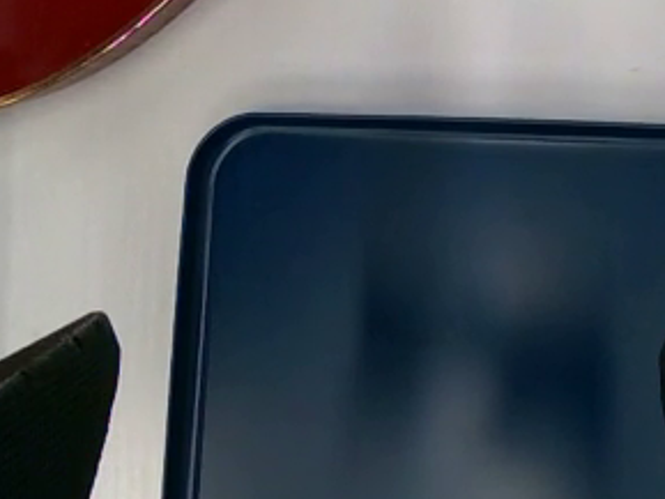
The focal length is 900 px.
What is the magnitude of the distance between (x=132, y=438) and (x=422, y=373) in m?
0.099

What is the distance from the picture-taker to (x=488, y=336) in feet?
0.879

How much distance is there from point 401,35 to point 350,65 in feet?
0.061

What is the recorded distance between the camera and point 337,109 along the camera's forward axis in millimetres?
285

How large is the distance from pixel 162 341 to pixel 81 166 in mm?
66

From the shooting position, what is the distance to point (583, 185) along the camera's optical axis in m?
0.261

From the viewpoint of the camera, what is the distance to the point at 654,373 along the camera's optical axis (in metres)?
0.254

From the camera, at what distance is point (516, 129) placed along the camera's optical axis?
0.266 meters

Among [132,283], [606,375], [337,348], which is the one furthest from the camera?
[132,283]

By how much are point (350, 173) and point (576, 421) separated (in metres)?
0.101

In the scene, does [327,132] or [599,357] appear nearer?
[599,357]

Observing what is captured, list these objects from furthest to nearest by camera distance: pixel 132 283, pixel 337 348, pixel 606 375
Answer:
pixel 132 283 > pixel 337 348 > pixel 606 375

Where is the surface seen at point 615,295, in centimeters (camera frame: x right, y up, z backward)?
(8.3, -1.3, -25.8)

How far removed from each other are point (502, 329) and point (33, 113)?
0.175m

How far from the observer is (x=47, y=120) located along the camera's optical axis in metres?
0.314

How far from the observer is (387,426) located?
27.6 centimetres

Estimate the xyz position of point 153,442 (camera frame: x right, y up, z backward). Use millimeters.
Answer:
(-58, -63, -299)

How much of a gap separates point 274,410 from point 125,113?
0.110 m

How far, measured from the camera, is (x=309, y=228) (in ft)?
0.934

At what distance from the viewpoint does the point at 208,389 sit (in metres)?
0.293

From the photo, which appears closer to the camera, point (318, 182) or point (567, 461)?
point (567, 461)

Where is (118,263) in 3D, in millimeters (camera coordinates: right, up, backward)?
(-70, -4, -305)

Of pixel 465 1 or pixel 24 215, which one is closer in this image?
pixel 465 1
